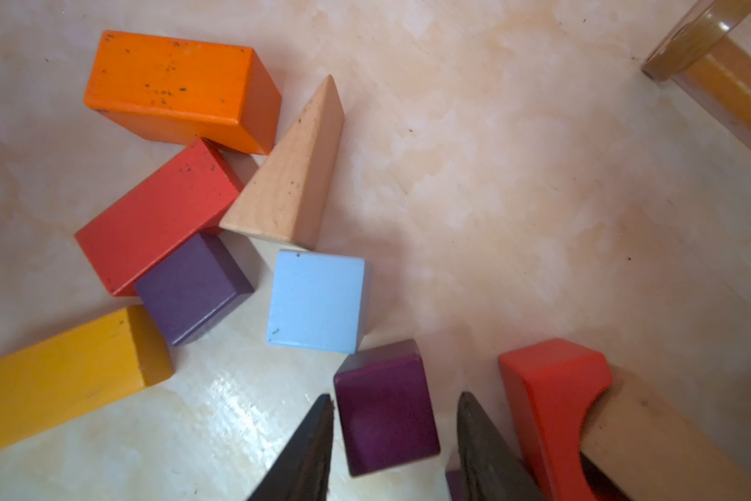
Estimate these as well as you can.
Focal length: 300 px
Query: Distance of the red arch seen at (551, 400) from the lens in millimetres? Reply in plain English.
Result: It's about 98 millimetres away.
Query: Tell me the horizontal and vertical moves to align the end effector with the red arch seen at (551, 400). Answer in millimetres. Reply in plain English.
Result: Correction is 51 millimetres to the right and 1 millimetre up.
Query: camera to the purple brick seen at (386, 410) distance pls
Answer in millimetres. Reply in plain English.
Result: The camera is 95 millimetres from the purple brick seen at (386, 410).
